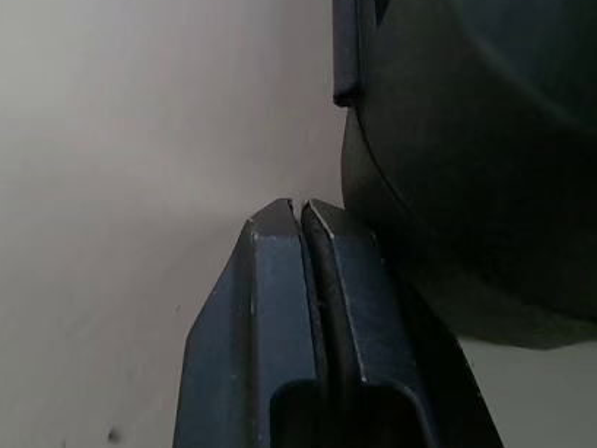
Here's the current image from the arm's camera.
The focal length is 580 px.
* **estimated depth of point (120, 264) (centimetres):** 10.1
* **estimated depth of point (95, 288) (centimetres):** 9.9
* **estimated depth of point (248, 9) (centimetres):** 12.1
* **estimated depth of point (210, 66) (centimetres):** 11.6
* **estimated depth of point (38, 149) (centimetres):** 10.7
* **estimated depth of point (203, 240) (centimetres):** 10.3
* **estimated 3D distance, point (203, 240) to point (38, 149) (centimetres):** 3.7
